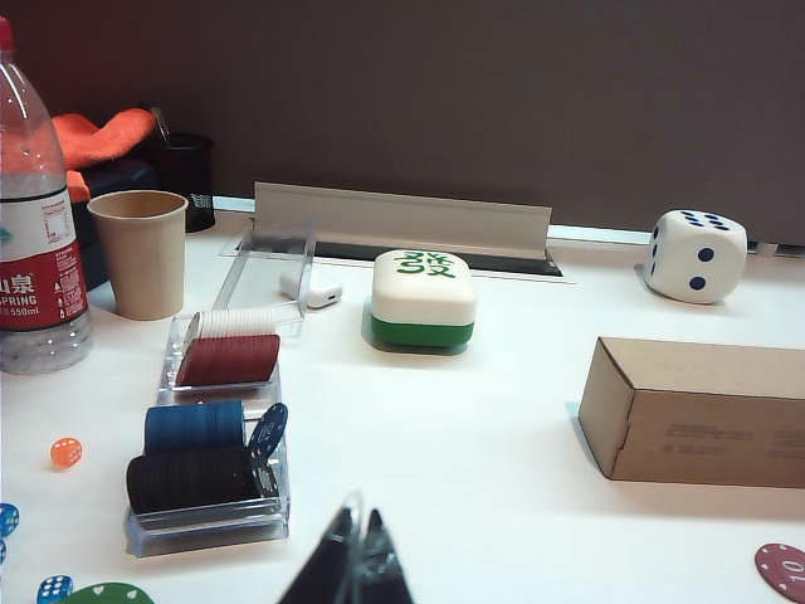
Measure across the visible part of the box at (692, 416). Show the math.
Real span ≈ 8.9 cm
Endpoints: (690, 482), (696, 344)
Span in the image = √((696 − 690)² + (482 − 344)²) = 138 px
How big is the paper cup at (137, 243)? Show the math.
Real span ≈ 10.8 cm
Endpoints: (137, 190), (137, 318)
Span in the image = 318 − 190 = 128 px
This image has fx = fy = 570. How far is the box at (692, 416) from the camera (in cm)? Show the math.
Depth = focal length × real span ÷ span in the image = 570 × 8.9 ÷ 138 = 36.8 cm
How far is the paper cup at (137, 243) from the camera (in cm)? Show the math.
Depth = focal length × real span ÷ span in the image = 570 × 10.8 ÷ 128 = 48.1 cm
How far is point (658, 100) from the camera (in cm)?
68.6
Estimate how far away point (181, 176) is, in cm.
65.2
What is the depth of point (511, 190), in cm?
73.8
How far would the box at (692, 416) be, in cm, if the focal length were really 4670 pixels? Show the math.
Depth = focal length × real span ÷ span in the image = 4670 × 8.9 ÷ 138 = 301.2 cm
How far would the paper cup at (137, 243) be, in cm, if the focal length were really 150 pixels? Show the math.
Depth = focal length × real span ÷ span in the image = 150 × 10.8 ÷ 128 = 12.7 cm
